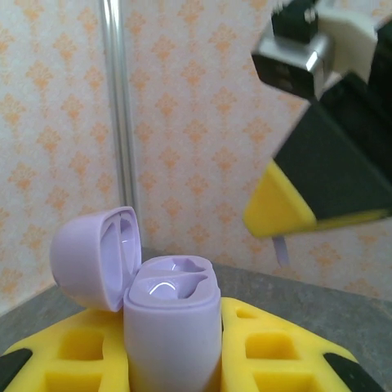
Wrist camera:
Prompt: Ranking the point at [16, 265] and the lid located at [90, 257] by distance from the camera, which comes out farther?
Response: the point at [16, 265]

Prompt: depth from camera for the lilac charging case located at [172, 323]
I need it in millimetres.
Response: roughly 57 millimetres

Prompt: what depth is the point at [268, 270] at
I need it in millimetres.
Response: roughly 724 millimetres

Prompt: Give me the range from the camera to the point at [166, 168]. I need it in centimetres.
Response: roughly 78.2 centimetres

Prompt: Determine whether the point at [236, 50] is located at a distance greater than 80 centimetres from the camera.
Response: nope

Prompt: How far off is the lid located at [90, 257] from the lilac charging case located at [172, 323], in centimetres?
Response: roughly 1.9 centimetres

